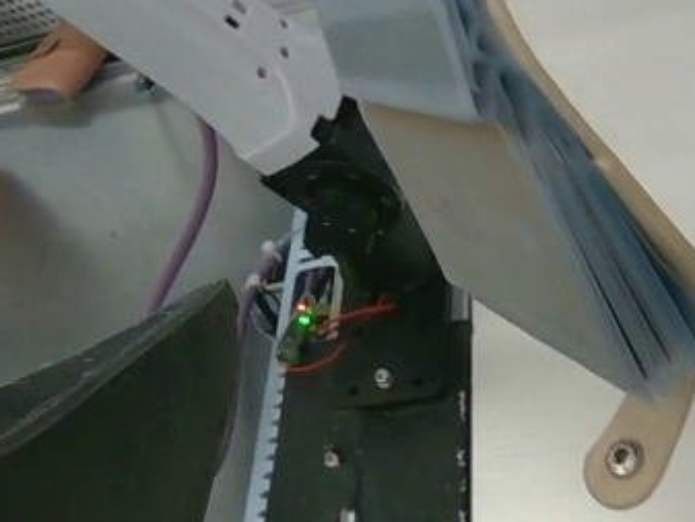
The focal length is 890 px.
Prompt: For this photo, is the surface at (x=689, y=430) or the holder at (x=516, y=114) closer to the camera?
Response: the holder at (x=516, y=114)

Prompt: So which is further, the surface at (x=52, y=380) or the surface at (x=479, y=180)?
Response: the surface at (x=479, y=180)

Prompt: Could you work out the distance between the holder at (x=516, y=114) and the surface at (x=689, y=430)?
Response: approx. 351 mm

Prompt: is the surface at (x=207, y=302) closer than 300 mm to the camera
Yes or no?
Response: yes

